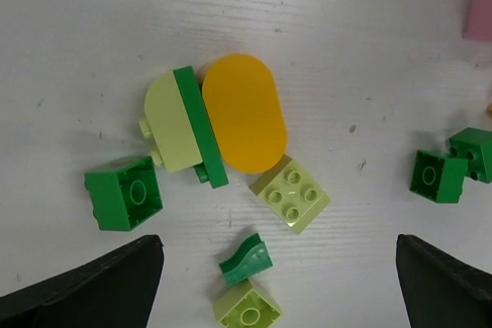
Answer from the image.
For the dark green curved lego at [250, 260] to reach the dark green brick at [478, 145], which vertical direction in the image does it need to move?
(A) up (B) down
A
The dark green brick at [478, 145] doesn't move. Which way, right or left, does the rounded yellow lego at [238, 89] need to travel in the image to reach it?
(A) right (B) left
A
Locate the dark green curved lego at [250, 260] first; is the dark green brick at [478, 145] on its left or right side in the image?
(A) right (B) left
A
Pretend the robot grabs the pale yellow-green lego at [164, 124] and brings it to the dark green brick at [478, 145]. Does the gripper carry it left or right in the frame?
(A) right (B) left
A
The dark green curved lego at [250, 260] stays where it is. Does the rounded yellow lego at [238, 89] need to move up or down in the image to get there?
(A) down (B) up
A
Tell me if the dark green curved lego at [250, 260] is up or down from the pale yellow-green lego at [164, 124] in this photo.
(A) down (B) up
A
